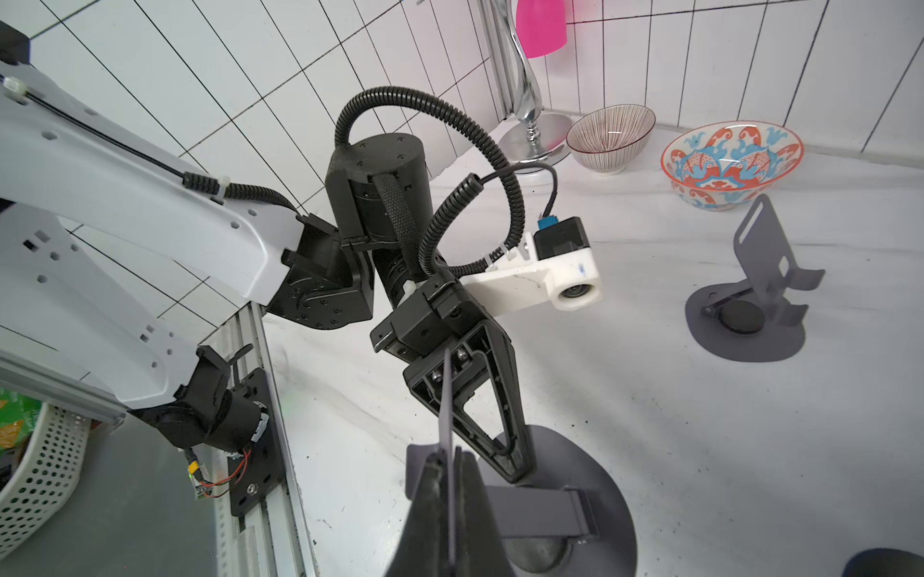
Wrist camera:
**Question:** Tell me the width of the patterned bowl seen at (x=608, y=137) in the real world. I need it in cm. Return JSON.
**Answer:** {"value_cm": 12.7}

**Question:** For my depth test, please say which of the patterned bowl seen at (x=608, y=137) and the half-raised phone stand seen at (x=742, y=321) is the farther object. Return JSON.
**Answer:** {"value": "patterned bowl"}

